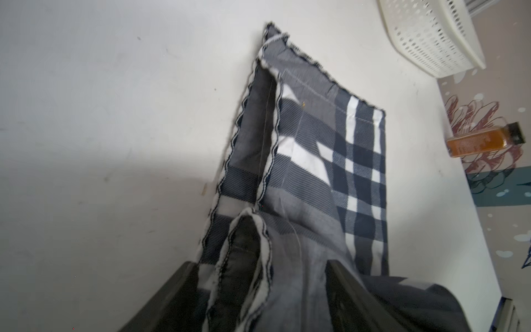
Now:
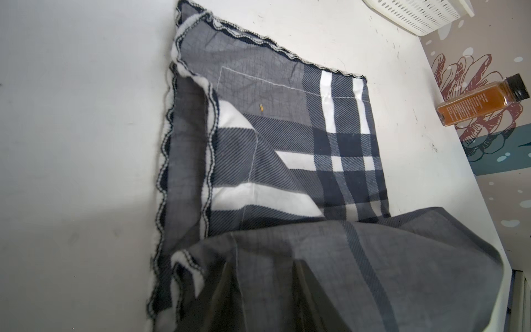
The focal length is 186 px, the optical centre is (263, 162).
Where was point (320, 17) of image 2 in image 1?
[361, 59]
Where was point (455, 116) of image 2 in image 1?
[462, 150]
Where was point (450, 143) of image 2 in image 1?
[455, 173]
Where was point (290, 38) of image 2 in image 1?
[341, 75]
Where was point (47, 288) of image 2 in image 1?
[230, 198]
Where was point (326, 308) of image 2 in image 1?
on the gripper
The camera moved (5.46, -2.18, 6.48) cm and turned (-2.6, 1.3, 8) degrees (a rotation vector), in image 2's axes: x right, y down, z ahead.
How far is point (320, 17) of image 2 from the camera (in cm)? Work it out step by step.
Match in image 1: (361, 59)
Lens distortion: small, but non-square pixels can throw off triangulation
Depth ≈ 22.1 cm
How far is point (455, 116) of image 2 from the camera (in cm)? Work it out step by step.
Match in image 1: (462, 150)
Lens distortion: small
Without the rotation = (462, 150) rotated by (2.6, -1.3, -8) degrees = (450, 115)
Parallax in x = 450 - 455 = -5 px, too small to triangulate
Depth ≈ 36.0 cm
